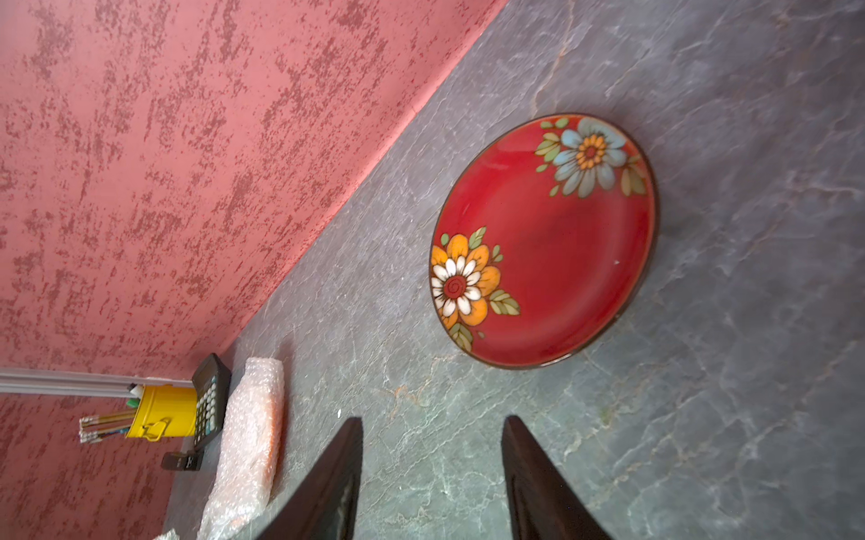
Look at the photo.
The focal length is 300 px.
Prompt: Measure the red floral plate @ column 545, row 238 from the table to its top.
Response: 0.031 metres

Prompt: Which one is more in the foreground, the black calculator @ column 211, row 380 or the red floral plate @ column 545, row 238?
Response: The red floral plate

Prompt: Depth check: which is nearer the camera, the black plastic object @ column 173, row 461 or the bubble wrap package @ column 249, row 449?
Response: The bubble wrap package

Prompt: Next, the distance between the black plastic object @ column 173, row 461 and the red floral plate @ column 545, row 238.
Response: 0.775 metres

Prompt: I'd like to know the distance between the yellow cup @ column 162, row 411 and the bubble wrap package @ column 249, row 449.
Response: 0.393 metres

